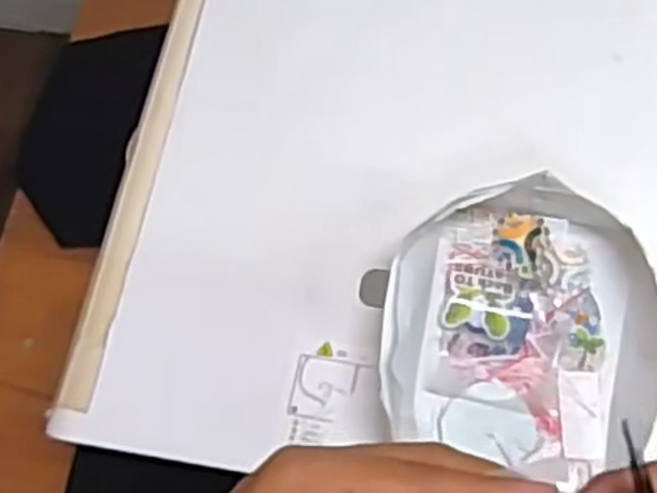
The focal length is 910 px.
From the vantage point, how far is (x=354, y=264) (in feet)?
1.921

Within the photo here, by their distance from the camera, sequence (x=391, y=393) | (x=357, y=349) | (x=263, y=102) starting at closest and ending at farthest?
(x=391, y=393) < (x=357, y=349) < (x=263, y=102)

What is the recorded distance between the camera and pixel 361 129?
619 mm

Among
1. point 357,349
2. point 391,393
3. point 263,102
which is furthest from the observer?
point 263,102

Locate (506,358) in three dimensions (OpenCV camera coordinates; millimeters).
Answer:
(108, 68, 548)

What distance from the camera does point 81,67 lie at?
838mm

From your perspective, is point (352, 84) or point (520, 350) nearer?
point (520, 350)

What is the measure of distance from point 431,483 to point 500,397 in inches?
8.77

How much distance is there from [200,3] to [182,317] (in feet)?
0.741

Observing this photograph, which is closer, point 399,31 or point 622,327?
point 622,327

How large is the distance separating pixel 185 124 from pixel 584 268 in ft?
0.939

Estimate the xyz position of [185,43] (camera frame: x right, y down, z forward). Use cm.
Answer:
(-10.0, -14.4, 65.0)

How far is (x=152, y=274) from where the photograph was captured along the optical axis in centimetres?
61.1

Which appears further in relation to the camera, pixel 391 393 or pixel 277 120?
pixel 277 120

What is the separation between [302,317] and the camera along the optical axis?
0.585 m

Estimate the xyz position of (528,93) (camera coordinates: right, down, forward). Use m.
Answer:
(0.136, -0.103, 0.599)

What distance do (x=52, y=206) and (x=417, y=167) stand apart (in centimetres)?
35.9

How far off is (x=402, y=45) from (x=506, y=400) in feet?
0.841

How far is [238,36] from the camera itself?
2.116 feet

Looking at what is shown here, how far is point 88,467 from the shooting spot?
2.192 feet

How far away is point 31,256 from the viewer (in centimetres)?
79.7

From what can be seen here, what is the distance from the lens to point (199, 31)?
64.8cm

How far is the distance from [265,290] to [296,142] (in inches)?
4.08
